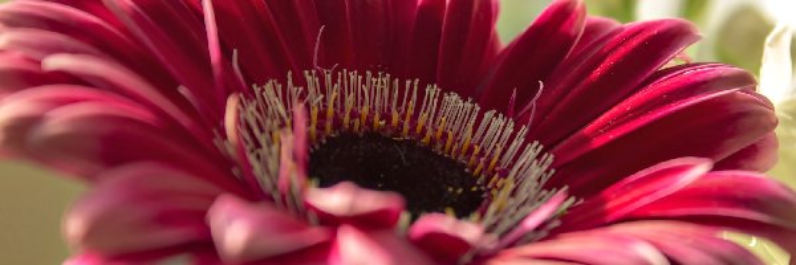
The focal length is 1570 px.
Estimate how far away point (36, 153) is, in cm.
10.4
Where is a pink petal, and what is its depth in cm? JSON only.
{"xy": [670, 138], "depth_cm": 13.3}
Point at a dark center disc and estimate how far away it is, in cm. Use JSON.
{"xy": [397, 171], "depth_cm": 13.6}
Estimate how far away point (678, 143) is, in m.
0.132
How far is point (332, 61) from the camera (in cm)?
14.2
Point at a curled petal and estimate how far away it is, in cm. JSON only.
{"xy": [606, 76], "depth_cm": 13.9}
